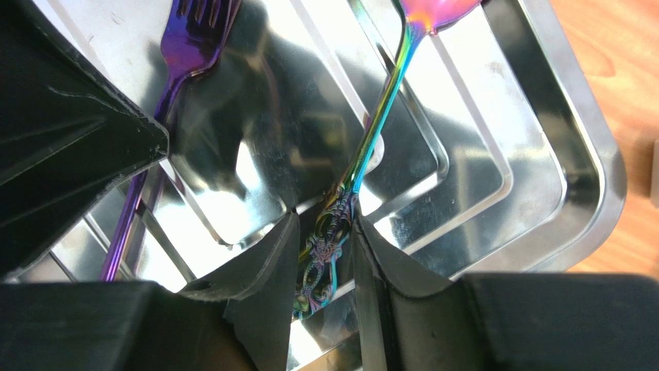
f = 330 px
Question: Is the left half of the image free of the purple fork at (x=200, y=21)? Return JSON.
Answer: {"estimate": "no"}

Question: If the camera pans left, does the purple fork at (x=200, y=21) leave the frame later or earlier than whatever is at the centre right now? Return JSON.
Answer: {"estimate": "later"}

